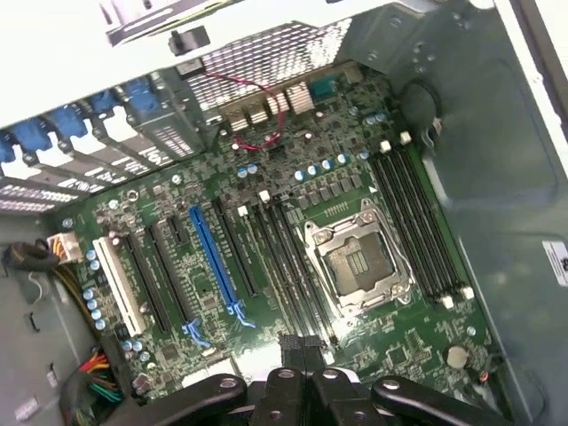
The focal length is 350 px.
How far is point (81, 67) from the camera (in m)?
0.158
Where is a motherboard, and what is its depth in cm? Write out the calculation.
Position in the image: (240, 248)
Edge pixels: (121, 345), (440, 212)
Size in pixels = √((440 - 121)² + (345 - 212)²) = 346 px
Actual size ≈ 30.7 cm
Distance from the camera = focal length · actual size / size in pixels = 350 · 30.7 / 346 = 31.1 cm
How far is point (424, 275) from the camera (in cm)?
32.0
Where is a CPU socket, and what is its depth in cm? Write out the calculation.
Position in the image: (356, 256)
Edge pixels: (321, 279), (395, 243)
Size in pixels = √((395 - 321)² + (279 - 243)²) = 82 px
Actual size ≈ 7.6 cm
Distance from the camera = focal length · actual size / size in pixels = 350 · 7.6 / 82 = 32.4 cm
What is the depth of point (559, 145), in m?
0.175
